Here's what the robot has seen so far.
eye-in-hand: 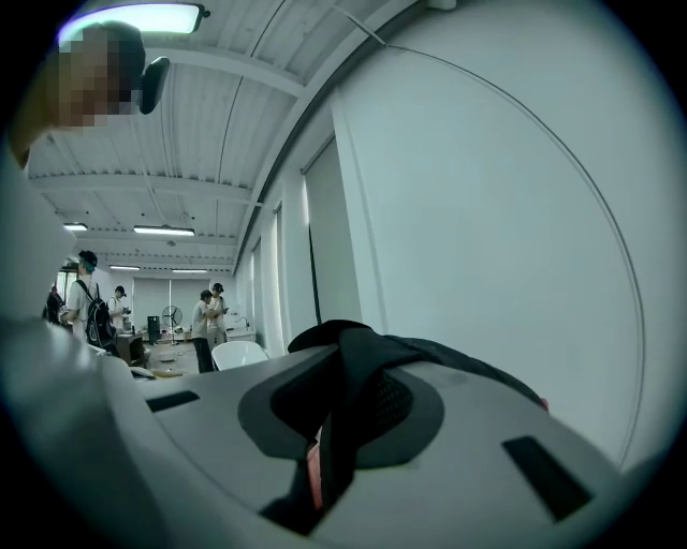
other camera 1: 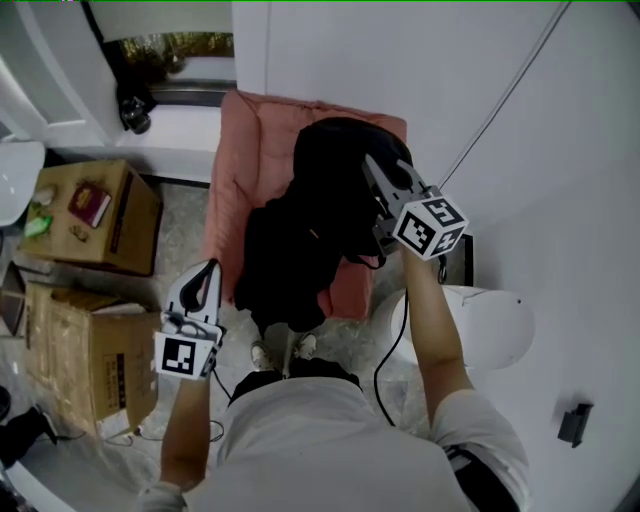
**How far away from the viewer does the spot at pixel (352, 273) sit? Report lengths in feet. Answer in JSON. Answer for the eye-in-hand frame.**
{"result_ft": 3.3}

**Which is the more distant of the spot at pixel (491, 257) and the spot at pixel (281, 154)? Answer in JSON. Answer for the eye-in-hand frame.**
{"result": "spot at pixel (281, 154)"}

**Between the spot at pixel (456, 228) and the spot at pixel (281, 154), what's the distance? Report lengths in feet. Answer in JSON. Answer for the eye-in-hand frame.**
{"result_ft": 6.6}

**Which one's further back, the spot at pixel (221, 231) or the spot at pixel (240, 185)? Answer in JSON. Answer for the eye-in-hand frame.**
{"result": "spot at pixel (221, 231)"}

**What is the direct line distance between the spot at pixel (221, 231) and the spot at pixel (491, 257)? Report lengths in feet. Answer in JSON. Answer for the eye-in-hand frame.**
{"result_ft": 14.4}

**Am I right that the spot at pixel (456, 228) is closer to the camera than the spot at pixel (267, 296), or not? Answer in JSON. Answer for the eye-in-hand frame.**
{"result": true}

